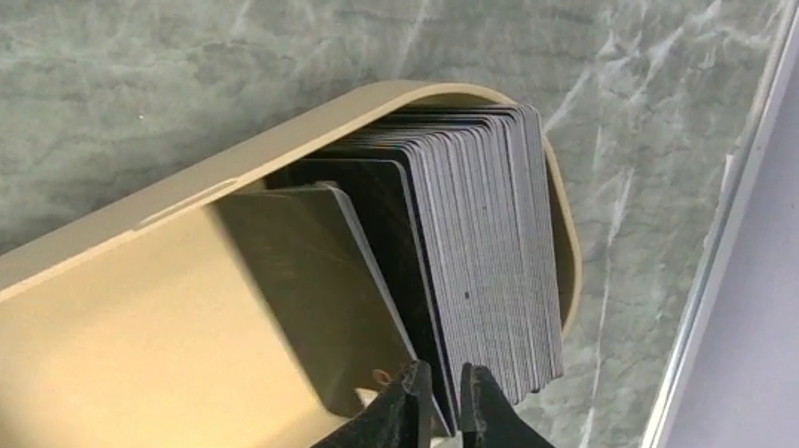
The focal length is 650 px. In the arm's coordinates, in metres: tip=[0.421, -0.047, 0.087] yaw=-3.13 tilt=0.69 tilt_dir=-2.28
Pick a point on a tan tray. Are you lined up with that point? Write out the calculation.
Tan tray: pixel (54, 376)
Going straight down, the gripper lands at: (401, 333)
Error right in the image ≈ -0.085 m
Error up in the image ≈ -0.014 m
Image right, in the arm's axes = (cos(yaw), sin(yaw)) = (cos(-3.13), sin(-3.13)) = (-1.000, -0.012)
Image up, in the arm's axes = (-sin(yaw), cos(yaw)) = (0.012, -1.000)
Move = error right * image right + error up * image up = -0.085 * (-1.000, -0.012) + (-0.014) * (0.012, -1.000) = (0.085, 0.015) m
Target = tip + move = (0.421, -0.047) + (0.085, 0.015) = (0.506, -0.032) m
Distance to move = sqrt(0.085^2 + 0.015^2) = 0.086 m
Lined up (within 0.02 m)? 0.086 >= 0.02, so no
